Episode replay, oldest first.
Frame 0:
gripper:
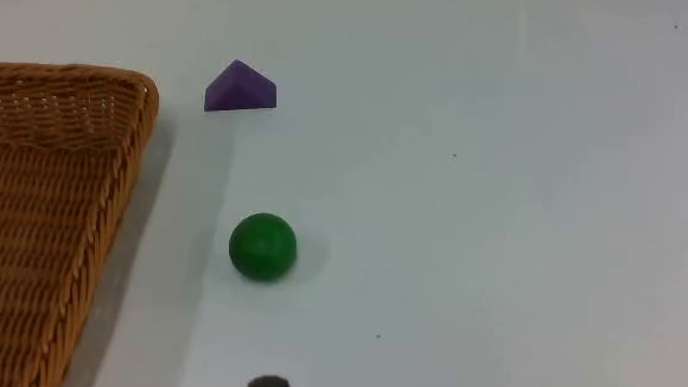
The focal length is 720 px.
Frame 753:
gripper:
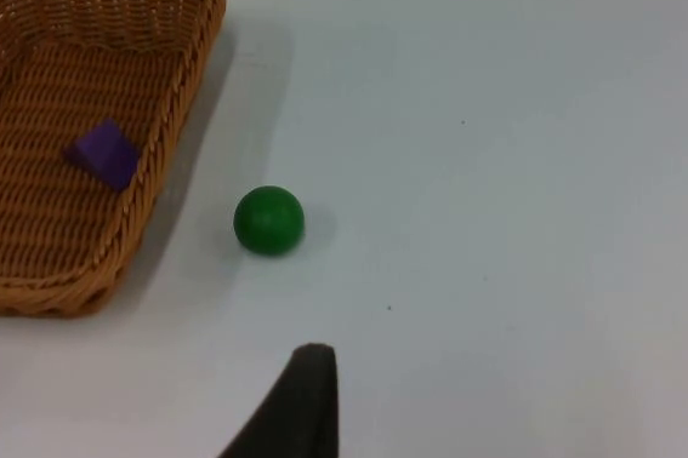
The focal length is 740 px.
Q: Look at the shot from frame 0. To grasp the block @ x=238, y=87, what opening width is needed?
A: 0.038 metres.
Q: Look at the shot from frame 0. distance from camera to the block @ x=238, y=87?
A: 0.573 metres.
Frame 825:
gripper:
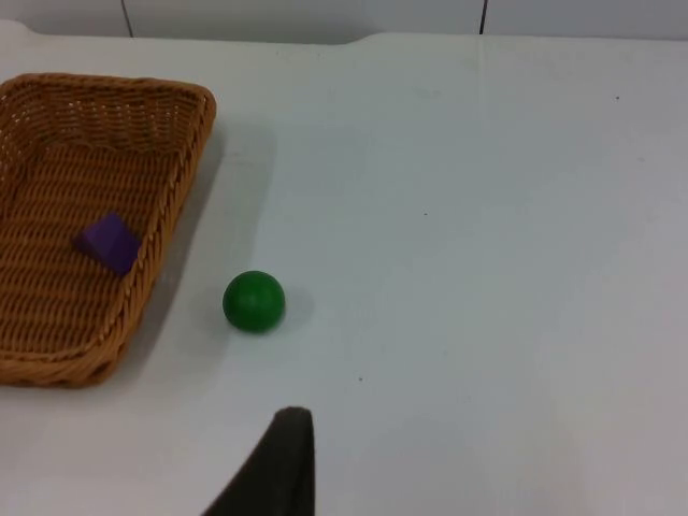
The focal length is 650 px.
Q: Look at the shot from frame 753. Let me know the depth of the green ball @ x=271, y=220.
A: 0.444 metres.
